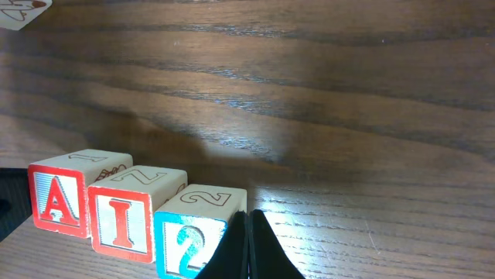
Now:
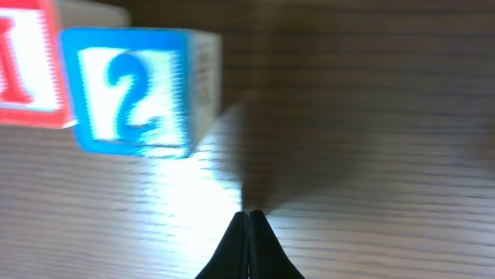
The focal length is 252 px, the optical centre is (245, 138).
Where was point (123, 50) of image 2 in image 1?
[189, 224]
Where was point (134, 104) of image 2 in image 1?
[192, 254]
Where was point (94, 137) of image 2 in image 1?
[167, 270]
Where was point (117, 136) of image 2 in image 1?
[181, 272]
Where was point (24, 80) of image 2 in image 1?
[130, 235]
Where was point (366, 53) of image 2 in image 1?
[352, 203]
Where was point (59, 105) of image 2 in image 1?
[148, 250]
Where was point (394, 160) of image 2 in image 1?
out of view
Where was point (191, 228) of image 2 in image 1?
out of view
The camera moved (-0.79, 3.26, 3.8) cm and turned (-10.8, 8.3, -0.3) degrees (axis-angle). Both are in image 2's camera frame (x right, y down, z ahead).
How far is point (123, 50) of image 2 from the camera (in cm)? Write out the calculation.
Same point in image 1: (189, 224)
Lens distortion: small
Without the rotation = (189, 224) rotated by (10.8, -8.3, 0.3) degrees = (152, 176)
Parallax in y = 176 - 50 = 126 px
Pixels from centre = 176 - 138 = 38 px
Depth = (focal length · move down - pixels from centre · move ahead) / parallax = (252 · 3.26 - 38 · 3.8) / 126 = (821.52 - 144.4) / 126 = 677.12 / 126 = 5.4 cm
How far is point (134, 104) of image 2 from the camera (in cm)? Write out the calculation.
Same point in image 1: (192, 254)
Lens distortion: small
Without the rotation = (192, 254) rotated by (10.8, -8.3, 0.3) degrees = (157, 203)
Parallax in y = 203 - 104 = 99 px
Pixels from centre = 203 - 138 = 65 px
Depth = (focal length · move down - pixels from centre · move ahead) / parallax = (252 · 3.26 - 65 · 3.8) / 99 = (821.52 - 247) / 99 = 574.52 / 99 = 5.8 cm
